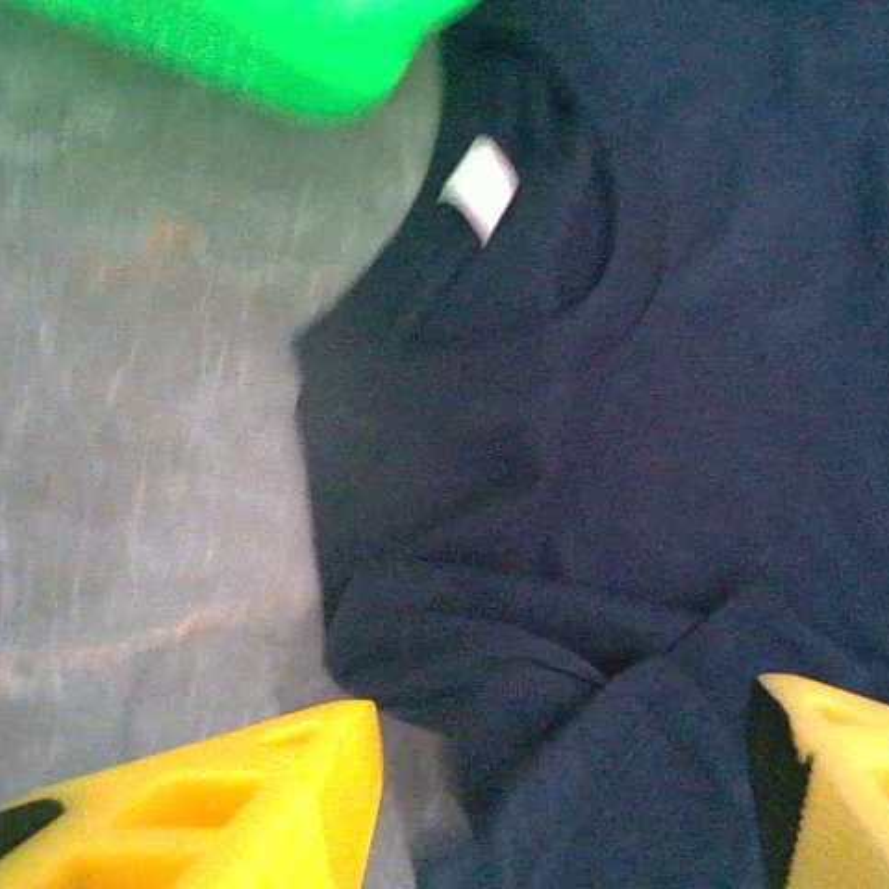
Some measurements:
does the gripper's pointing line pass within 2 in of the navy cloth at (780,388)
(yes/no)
no
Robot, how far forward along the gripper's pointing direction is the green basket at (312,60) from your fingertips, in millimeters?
187 mm.
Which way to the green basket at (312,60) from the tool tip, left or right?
It's left for the green basket at (312,60).
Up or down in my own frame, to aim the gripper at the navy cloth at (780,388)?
In the end effector's frame, pointing straight at the navy cloth at (780,388) requires the gripper to move down.
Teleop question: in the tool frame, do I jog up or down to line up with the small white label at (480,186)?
It's up.
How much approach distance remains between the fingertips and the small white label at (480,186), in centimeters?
Around 22.5 cm forward.
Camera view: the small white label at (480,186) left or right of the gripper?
Pretty sure it's left.
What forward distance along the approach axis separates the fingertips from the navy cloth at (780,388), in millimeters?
211 mm along the approach axis.
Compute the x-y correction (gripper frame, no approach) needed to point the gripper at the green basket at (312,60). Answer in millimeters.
Move the gripper 79 mm left and 82 mm up.
